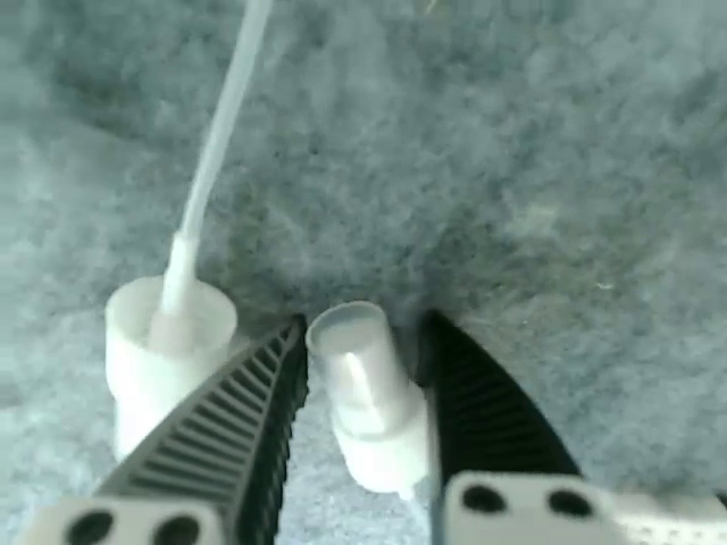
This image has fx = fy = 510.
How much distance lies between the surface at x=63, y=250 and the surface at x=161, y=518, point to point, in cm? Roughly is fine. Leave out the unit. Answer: 6
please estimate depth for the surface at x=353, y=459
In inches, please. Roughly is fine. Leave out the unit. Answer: 5
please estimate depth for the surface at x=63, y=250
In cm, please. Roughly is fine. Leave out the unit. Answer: 10
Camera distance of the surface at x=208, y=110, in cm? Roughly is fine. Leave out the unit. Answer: 9
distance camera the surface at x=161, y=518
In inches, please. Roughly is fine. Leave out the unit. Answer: 3
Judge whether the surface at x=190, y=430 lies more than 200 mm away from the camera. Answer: no
